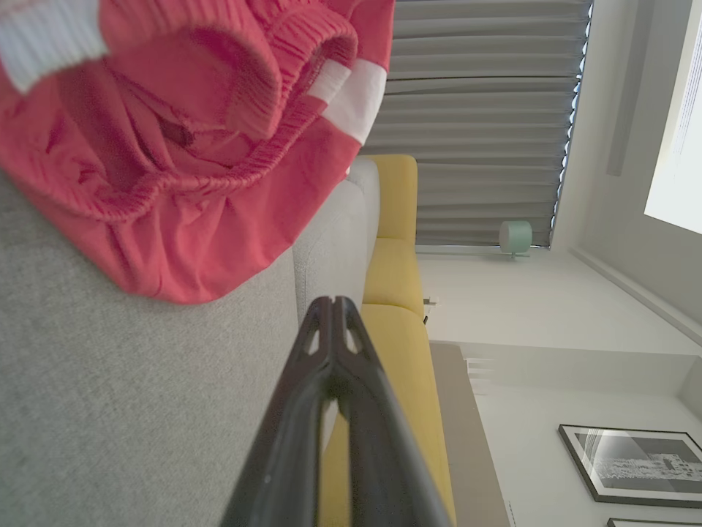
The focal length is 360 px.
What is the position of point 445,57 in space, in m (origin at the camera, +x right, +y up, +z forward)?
(0.844, 1.845, 3.296)

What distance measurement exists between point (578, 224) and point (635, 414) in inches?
88.36

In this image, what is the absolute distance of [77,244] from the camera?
11.6 cm

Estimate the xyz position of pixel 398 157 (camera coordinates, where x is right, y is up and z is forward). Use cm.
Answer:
(38.8, 87.8, 303.9)

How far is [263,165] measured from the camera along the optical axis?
0.531 ft

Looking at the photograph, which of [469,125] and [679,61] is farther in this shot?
[469,125]

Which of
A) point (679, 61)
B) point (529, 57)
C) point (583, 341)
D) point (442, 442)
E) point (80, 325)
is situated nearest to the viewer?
point (80, 325)

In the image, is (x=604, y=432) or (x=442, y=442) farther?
(x=604, y=432)

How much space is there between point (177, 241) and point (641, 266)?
349.2 cm

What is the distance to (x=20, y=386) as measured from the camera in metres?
0.105

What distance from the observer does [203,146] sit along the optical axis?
0.488 ft

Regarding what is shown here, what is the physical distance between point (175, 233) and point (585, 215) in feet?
13.798

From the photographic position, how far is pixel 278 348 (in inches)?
13.68

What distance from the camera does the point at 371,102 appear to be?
182 millimetres

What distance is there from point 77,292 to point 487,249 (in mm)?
3900

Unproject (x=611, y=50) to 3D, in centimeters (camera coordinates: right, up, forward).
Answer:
(220.5, 180.1, 311.6)

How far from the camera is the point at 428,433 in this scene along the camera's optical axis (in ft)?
3.382

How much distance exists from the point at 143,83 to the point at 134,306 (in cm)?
9.3

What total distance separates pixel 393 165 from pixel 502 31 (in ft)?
5.122

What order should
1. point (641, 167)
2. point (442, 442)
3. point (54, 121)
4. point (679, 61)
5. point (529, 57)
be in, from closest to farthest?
point (54, 121), point (442, 442), point (679, 61), point (641, 167), point (529, 57)

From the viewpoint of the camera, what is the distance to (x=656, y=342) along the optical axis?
6.749 ft

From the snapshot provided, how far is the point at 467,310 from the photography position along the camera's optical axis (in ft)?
7.991

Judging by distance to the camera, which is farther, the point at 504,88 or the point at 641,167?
the point at 504,88
